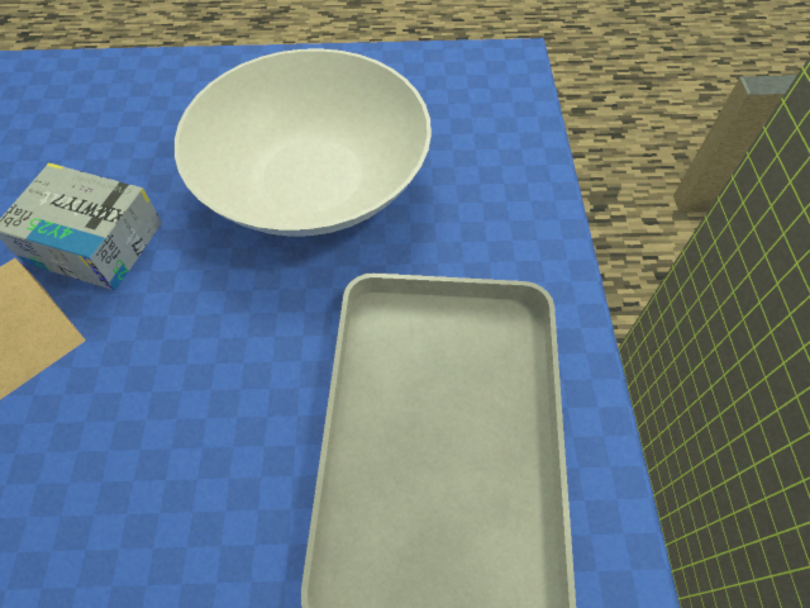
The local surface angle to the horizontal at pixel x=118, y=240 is 90°.
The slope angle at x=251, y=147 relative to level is 33°.
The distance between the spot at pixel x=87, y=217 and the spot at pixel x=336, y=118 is 21.4 centimeters.
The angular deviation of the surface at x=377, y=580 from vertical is 90°.
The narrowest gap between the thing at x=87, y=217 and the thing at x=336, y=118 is 3.1 centimeters.
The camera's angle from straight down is 31°.
